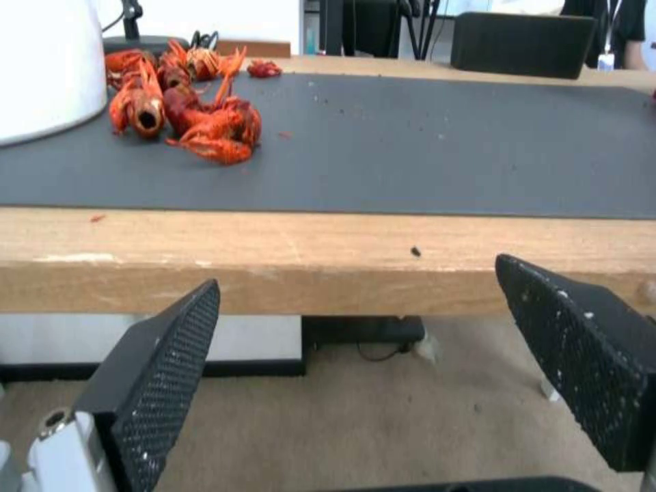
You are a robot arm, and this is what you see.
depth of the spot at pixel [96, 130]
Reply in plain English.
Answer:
The camera is 271 mm from the spot at pixel [96, 130].
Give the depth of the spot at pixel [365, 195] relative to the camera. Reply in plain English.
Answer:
203 mm.
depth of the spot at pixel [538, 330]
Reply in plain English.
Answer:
Looks like 95 mm.
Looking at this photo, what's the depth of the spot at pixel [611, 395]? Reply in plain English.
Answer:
70 mm, roughly.
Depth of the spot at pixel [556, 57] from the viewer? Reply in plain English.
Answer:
Roughly 613 mm from the viewpoint.
